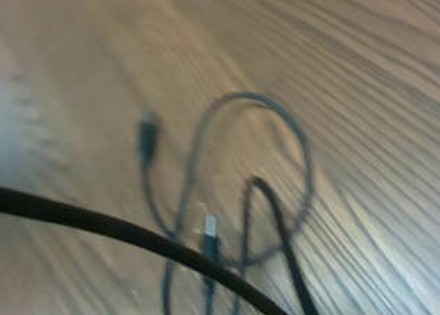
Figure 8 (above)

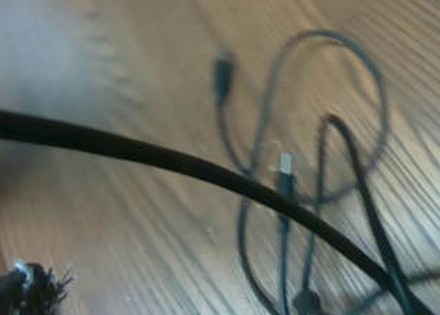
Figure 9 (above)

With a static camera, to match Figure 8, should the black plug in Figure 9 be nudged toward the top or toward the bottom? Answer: toward the bottom
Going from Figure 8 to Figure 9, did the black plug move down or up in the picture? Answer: up
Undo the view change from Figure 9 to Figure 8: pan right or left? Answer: left
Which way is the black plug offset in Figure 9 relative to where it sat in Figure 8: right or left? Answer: right
